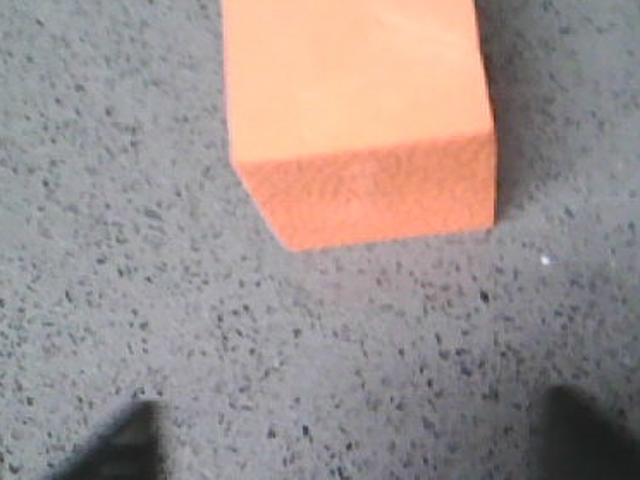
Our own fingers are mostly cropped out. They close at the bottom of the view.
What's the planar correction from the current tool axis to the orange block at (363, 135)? Approximately 0.000m left and 0.024m up.
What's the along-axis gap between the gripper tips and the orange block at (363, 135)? 0.083m.
